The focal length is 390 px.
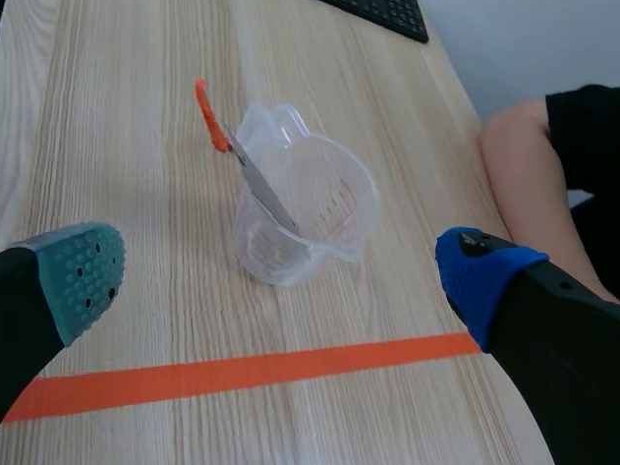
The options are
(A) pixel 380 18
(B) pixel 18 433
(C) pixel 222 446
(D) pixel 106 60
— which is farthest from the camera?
(A) pixel 380 18

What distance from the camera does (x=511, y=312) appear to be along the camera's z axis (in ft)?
0.278

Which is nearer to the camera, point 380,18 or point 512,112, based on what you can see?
point 512,112

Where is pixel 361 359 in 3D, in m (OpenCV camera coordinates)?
(0.040, 0.099, 0.300)

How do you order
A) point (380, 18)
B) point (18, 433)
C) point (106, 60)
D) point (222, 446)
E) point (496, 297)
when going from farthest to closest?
point (380, 18)
point (106, 60)
point (222, 446)
point (18, 433)
point (496, 297)

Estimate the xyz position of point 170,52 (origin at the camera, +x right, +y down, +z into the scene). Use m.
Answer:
(-0.136, -0.175, 0.371)

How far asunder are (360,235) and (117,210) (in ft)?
0.561

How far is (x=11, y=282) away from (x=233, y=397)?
19.5cm

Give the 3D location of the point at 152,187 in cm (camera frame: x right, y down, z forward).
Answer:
(-12.0, -3.4, 29.3)

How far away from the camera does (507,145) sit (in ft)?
1.617

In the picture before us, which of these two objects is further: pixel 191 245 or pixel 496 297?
pixel 191 245

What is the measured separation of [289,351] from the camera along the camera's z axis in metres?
0.278

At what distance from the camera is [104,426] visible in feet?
0.690

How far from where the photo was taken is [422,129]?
0.505 meters

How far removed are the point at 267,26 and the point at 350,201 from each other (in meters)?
0.300

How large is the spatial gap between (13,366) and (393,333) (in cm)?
28.6

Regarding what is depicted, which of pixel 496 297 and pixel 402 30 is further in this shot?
pixel 402 30

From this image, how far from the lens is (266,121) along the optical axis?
26.5 cm

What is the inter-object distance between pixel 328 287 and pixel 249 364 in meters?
0.093

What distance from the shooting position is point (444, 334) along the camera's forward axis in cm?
35.0

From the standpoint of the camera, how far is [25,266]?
0.257ft

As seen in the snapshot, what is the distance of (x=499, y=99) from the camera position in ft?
2.478

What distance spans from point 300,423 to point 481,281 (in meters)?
0.206
